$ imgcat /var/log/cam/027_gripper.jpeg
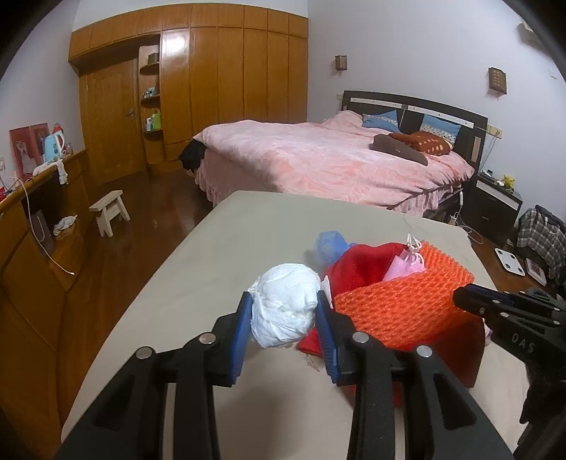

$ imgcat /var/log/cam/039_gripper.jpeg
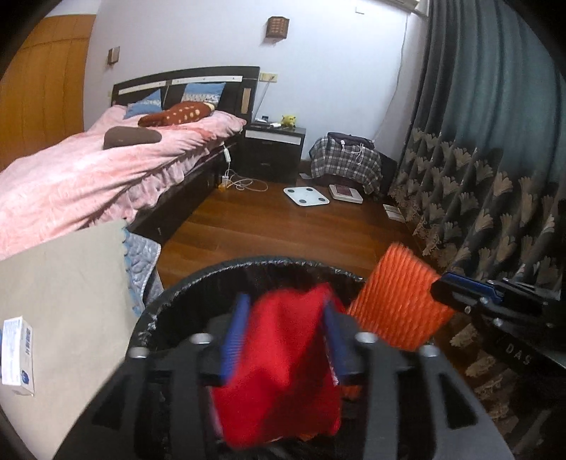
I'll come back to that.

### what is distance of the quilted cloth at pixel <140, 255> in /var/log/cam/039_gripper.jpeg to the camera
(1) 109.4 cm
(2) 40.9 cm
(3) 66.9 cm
2

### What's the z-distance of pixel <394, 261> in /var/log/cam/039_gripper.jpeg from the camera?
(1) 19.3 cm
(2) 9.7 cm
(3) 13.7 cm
1

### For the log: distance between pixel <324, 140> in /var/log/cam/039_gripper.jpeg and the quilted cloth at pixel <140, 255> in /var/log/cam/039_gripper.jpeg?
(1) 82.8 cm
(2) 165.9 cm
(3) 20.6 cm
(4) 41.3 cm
2

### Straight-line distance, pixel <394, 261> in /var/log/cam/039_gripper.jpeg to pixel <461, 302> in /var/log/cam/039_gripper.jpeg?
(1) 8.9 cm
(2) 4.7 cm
1

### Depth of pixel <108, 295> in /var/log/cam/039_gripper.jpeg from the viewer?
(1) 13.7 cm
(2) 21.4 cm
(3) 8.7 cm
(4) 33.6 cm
2

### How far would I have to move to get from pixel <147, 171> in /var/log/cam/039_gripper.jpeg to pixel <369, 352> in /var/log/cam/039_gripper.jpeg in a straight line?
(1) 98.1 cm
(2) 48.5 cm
1

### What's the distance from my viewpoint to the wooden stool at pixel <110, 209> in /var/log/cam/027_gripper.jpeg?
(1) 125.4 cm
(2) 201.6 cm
1

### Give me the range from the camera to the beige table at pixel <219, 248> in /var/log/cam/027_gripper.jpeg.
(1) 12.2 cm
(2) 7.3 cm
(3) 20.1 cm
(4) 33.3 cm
4

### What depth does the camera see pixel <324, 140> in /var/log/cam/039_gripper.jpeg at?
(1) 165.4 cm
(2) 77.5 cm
1

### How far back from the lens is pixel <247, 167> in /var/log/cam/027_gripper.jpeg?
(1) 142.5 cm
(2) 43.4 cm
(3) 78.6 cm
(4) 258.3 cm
3

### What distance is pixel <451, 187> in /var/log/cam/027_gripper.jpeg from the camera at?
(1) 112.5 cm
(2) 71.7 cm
1

